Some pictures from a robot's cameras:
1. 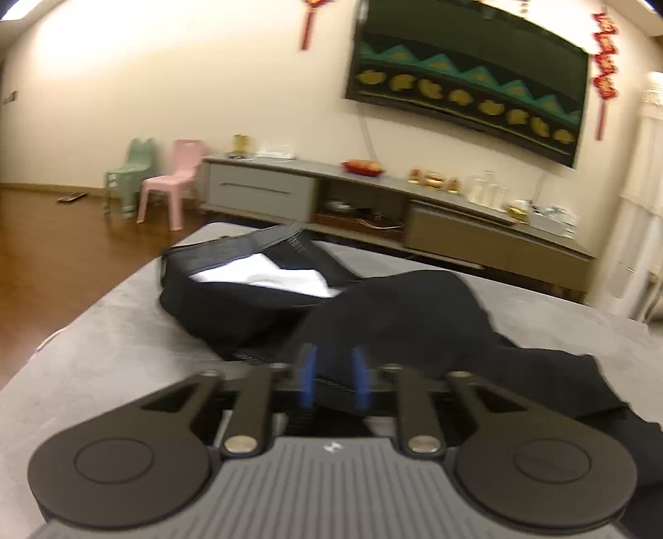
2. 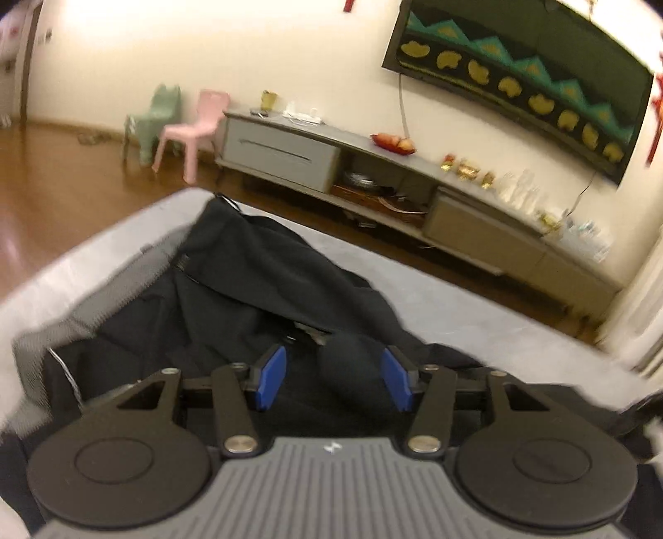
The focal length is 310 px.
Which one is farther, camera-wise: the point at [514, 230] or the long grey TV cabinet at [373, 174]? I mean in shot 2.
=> long grey TV cabinet at [373, 174]
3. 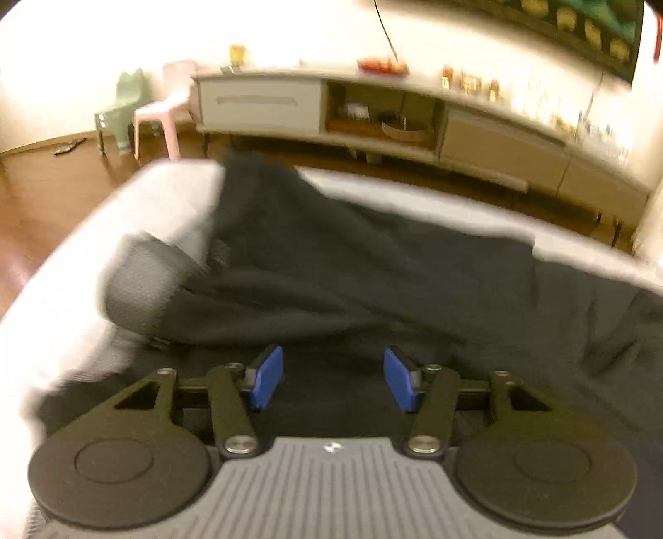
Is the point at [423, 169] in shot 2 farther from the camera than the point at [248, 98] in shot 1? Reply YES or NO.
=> NO
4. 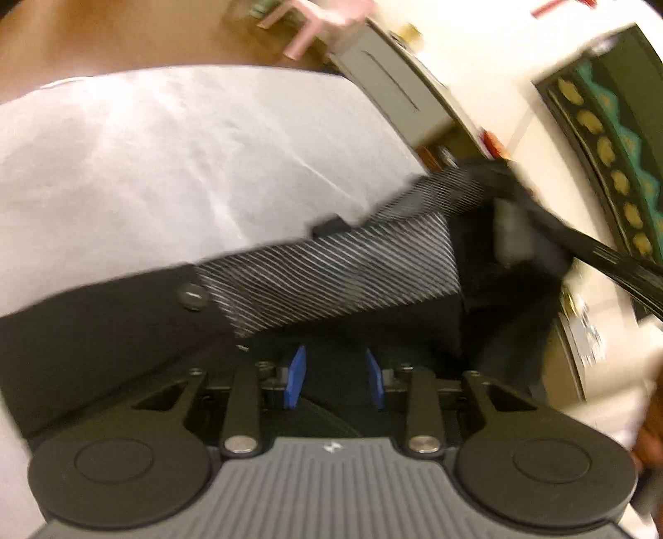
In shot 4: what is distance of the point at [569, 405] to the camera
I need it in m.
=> 1.27
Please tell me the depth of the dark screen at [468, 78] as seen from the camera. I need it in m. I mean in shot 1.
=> 1.25
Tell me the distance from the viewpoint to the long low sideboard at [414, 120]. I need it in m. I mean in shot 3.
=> 1.26
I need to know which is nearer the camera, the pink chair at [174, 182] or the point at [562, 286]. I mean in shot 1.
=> point at [562, 286]
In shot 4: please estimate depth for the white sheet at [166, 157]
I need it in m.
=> 0.14
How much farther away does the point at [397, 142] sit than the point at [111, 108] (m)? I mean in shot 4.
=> 0.24
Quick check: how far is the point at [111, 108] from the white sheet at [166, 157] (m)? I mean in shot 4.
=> 0.05
